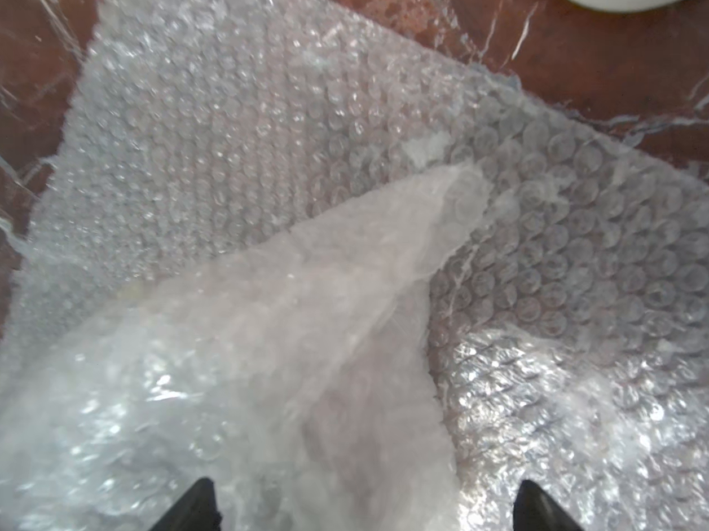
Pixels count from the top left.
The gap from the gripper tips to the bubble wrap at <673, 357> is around 13.0 cm.
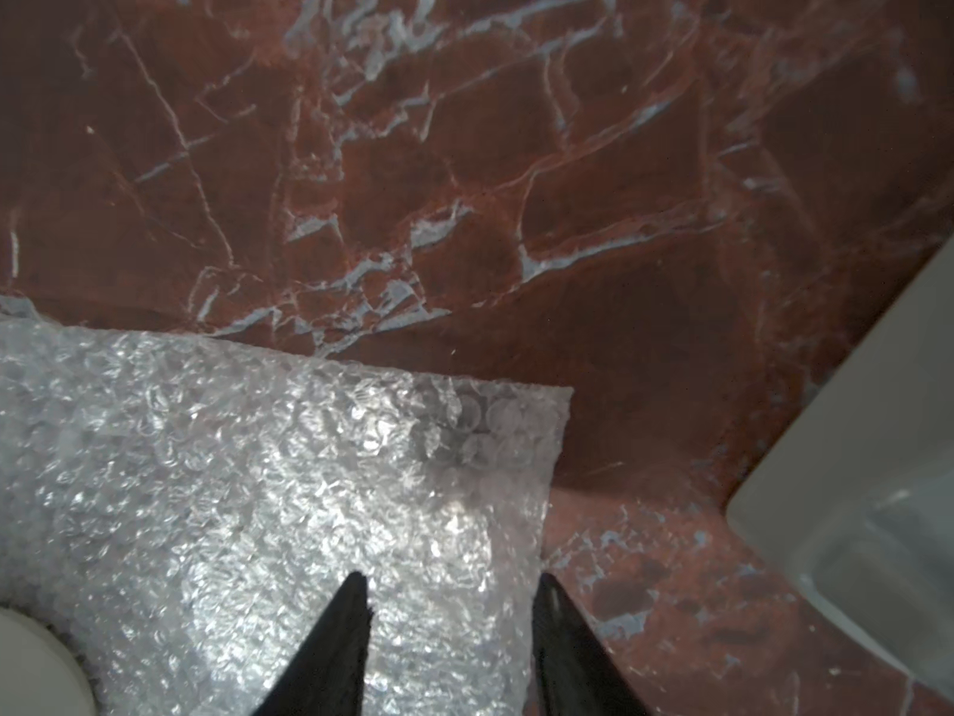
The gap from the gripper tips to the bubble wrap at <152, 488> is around 11.4 cm.
